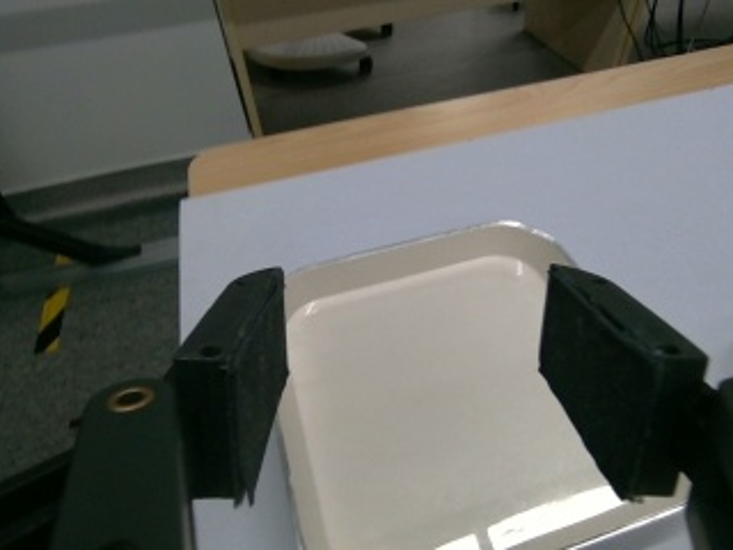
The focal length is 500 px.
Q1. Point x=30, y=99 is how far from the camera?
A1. Around 115.0 cm

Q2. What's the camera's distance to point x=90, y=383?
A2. Around 97.3 cm

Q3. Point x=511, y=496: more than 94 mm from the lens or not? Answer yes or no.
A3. Yes

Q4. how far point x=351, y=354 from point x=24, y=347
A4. Around 109.8 cm

